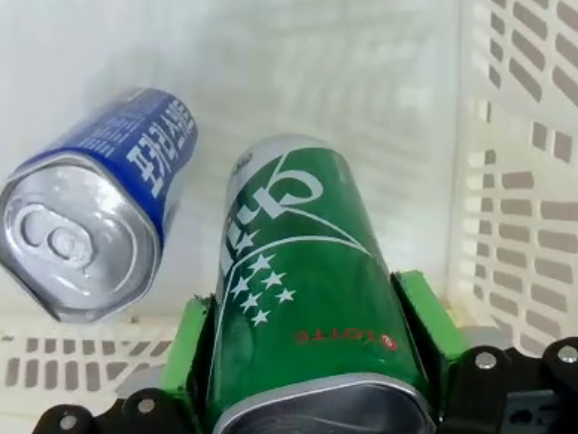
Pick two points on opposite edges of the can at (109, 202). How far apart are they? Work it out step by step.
True size ~ 4.3 cm
Endpoints: (52, 144), (161, 254)
Size in pixels = sqrt((161 - 52)**2 + (254 - 144)**2) = 155 px
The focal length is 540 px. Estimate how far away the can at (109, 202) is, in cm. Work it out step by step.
Depth = focal length * true size / size in pixels = 540 * 4.3 / 155 = 15.0 cm
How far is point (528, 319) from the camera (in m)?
0.202
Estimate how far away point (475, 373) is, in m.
0.102
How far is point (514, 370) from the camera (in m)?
0.103
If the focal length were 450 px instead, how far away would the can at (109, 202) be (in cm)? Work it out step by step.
Depth = focal length * true size / size in pixels = 450 * 4.3 / 155 = 12.5 cm
